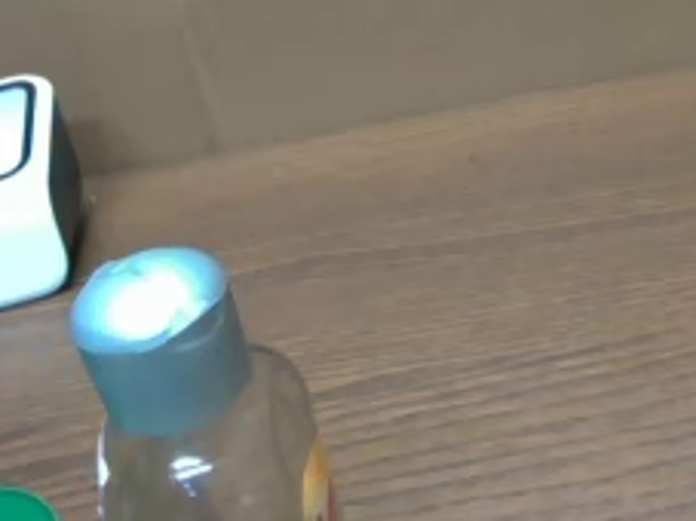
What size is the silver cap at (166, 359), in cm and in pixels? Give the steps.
Physical size ≈ 3.5 cm
Opposite edges: (133, 254), (188, 430)
Size in the image = sqrt((188 - 133)^2 + (430 - 254)^2) = 184 px
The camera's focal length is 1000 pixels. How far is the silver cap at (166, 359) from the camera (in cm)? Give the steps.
Distance = focal length * physical size / size in the image = 1000 * 3.5 / 184 = 19.0 cm
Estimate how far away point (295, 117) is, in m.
0.65
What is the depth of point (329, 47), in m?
0.63
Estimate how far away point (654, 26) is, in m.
0.61
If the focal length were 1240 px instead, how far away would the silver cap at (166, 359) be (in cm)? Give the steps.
Distance = focal length * physical size / size in the image = 1240 * 3.5 / 184 = 23.6 cm
